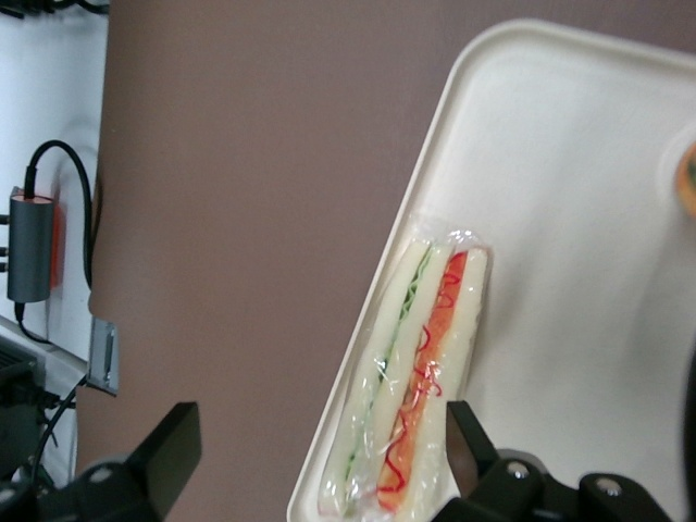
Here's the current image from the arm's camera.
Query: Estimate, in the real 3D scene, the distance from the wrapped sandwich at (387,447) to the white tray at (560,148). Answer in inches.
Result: 7.3
